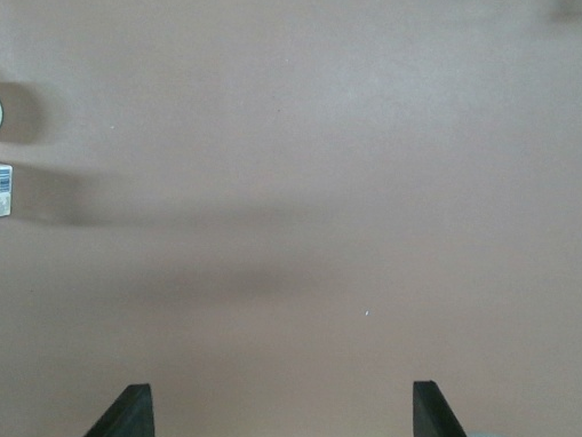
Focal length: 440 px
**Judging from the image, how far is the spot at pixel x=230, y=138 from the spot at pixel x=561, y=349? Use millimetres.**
570

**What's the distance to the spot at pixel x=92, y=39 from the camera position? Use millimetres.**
600

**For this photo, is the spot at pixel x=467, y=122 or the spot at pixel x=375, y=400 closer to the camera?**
spot at pixel x=467, y=122

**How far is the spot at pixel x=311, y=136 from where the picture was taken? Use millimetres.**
600

